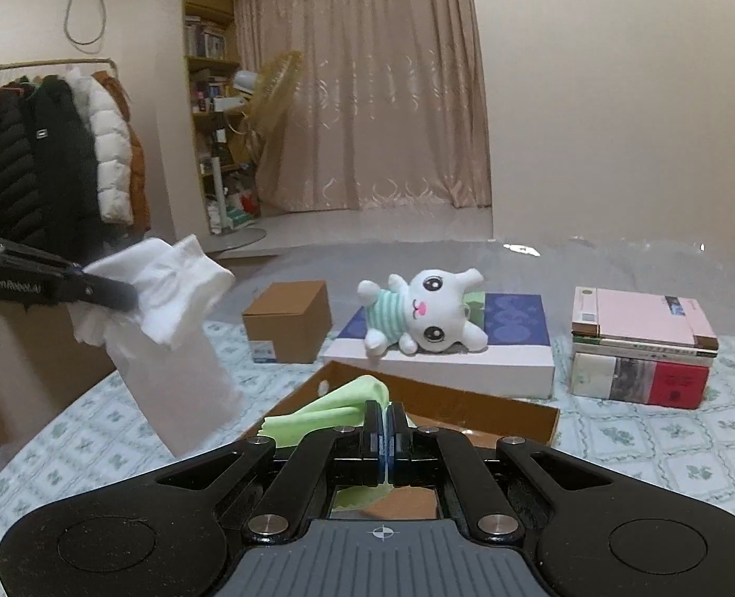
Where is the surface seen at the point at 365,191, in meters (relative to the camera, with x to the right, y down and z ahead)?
(-0.015, -0.590, 2.113)

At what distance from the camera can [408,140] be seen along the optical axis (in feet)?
6.34

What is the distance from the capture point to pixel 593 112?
115.4cm

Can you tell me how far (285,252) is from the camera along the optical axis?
138.5 centimetres

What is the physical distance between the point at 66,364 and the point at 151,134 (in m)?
1.07

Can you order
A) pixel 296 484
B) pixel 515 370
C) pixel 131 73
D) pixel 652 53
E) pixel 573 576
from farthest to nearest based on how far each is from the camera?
pixel 131 73 > pixel 652 53 > pixel 515 370 > pixel 296 484 > pixel 573 576

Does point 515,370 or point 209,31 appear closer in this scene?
point 515,370

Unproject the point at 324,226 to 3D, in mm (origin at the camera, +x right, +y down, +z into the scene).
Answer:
(-203, -339, 1812)

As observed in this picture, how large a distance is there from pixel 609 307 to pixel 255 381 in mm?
595

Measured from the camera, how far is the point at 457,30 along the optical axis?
5.284 feet

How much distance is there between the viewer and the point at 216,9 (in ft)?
5.63

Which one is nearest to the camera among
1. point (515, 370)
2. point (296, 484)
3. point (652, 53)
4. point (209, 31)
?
point (296, 484)

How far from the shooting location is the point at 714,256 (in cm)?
76.9

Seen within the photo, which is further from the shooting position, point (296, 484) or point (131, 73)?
point (131, 73)

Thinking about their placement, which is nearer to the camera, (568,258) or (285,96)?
(568,258)

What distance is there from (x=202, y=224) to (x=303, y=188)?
0.63m

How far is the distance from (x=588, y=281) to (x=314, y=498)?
38.19 inches

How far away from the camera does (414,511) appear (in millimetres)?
345

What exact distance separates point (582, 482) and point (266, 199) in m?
2.41

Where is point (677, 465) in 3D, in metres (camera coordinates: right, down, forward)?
(0.371, 0.196, 0.328)

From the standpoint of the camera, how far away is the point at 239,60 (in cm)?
200.4

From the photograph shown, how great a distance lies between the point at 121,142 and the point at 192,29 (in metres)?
1.24

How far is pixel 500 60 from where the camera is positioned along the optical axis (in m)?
1.15
